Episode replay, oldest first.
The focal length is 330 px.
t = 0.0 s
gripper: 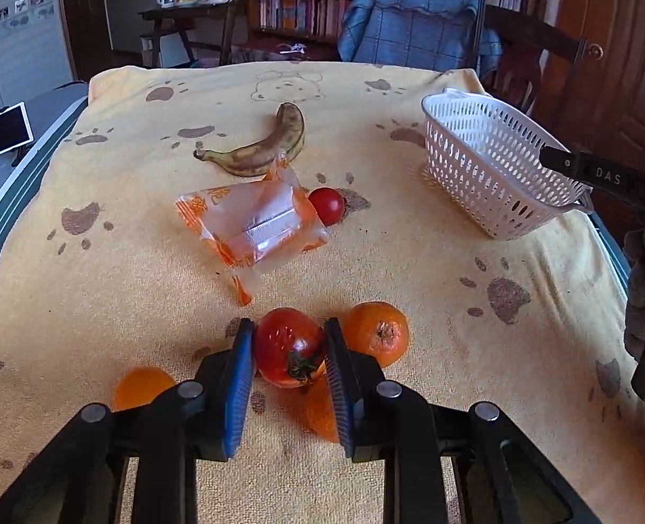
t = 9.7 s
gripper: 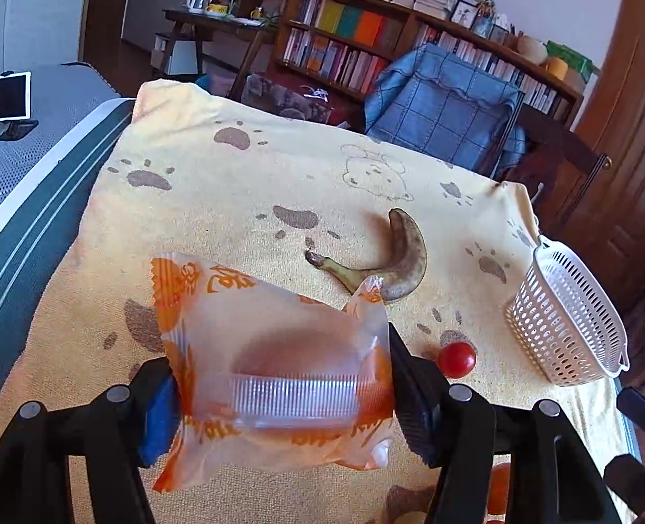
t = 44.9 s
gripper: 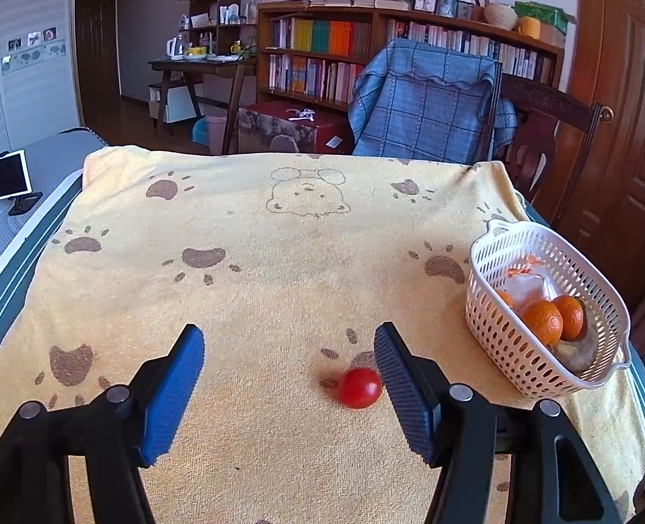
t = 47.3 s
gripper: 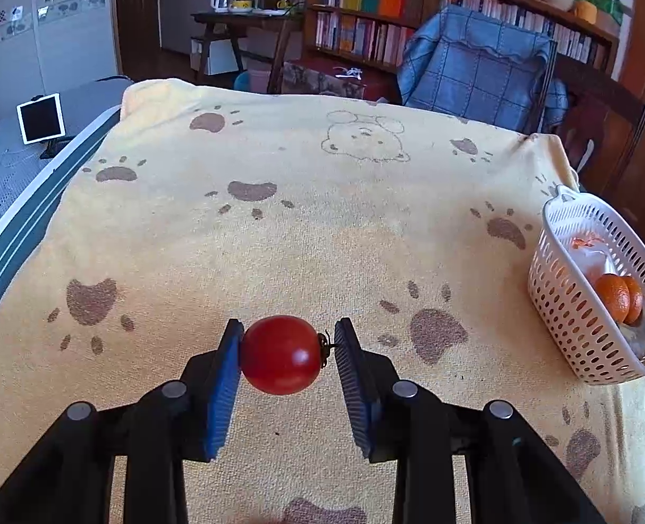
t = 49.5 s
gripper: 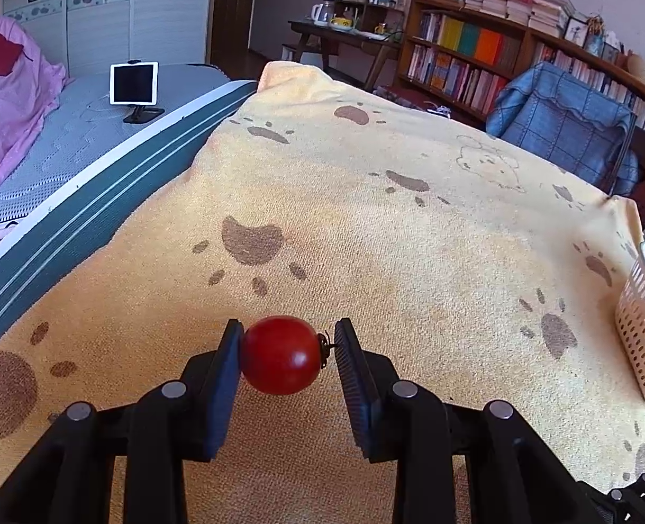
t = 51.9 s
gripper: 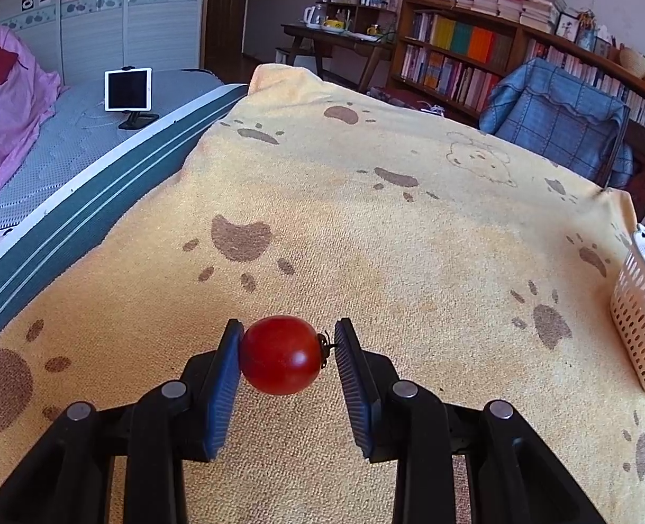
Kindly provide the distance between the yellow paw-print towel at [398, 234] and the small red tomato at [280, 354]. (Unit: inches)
6.1
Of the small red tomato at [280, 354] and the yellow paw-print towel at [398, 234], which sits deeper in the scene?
yellow paw-print towel
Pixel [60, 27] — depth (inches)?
69.2
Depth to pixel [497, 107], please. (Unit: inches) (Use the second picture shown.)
37.6
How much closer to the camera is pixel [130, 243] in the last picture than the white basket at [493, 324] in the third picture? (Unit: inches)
1.9
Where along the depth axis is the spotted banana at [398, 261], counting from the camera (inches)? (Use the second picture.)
10.6
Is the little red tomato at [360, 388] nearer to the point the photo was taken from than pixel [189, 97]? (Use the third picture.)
Yes
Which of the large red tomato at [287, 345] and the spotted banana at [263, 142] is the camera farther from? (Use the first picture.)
spotted banana
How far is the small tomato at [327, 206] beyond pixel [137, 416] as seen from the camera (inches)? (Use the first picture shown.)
6.8
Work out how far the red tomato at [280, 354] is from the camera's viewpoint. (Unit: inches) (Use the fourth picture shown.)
4.1
